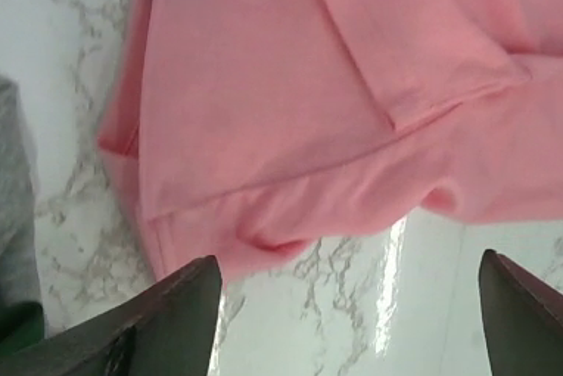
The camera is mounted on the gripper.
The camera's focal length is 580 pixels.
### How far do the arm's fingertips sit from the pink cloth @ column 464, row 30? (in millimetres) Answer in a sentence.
From the end effector fingertips to the pink cloth @ column 464, row 30 it is 184 millimetres.

